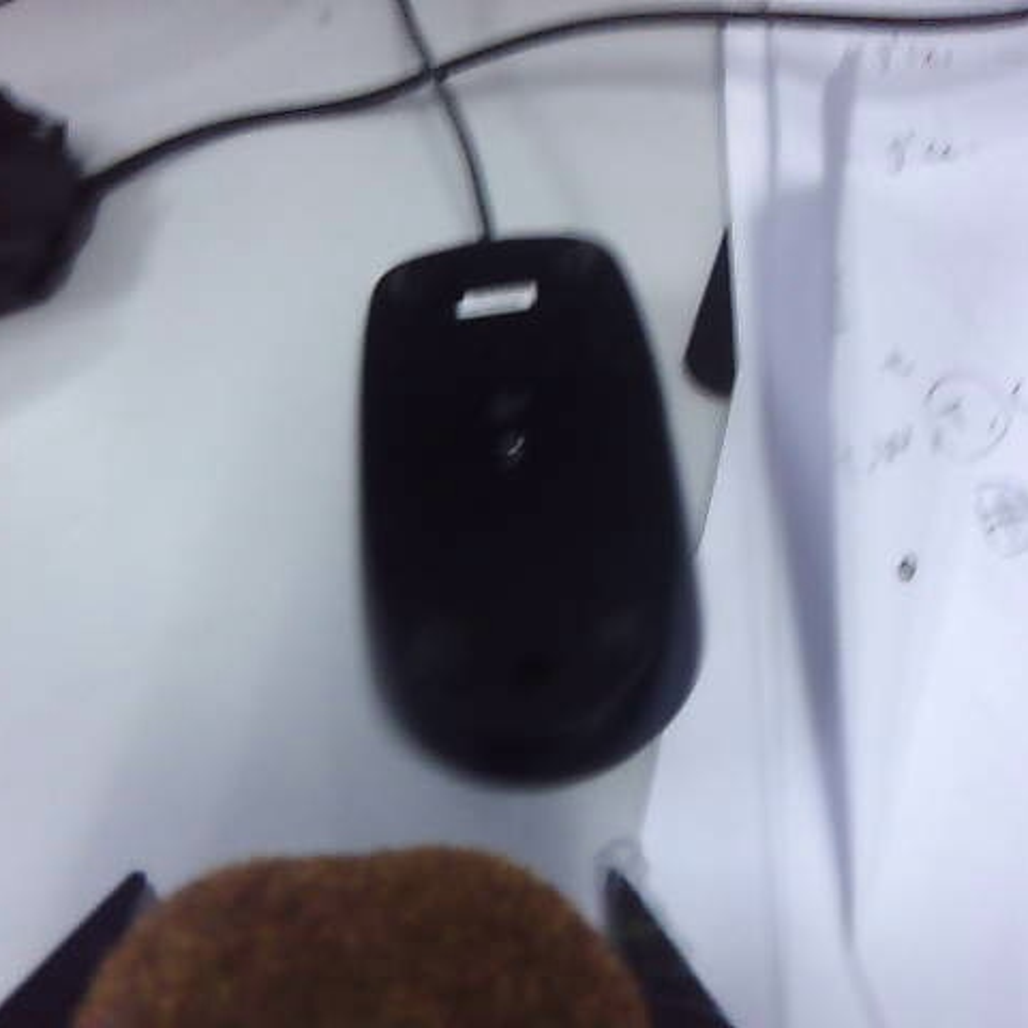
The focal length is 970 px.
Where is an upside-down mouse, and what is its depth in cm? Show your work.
Pixel: (527, 504)
Endpoints: (362, 529), (681, 497)
Apparent span = √((681 - 362)² + (529 - 497)²) = 321 px
Actual span ≈ 5.3 cm
Distance from the camera = focal length · actual span / apparent span = 970 · 5.3 / 321 = 16.0 cm
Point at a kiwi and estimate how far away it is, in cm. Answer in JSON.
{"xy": [360, 941], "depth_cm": 7.2}
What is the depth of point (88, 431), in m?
0.218
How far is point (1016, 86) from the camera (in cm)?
22.8
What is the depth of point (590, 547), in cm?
14.8
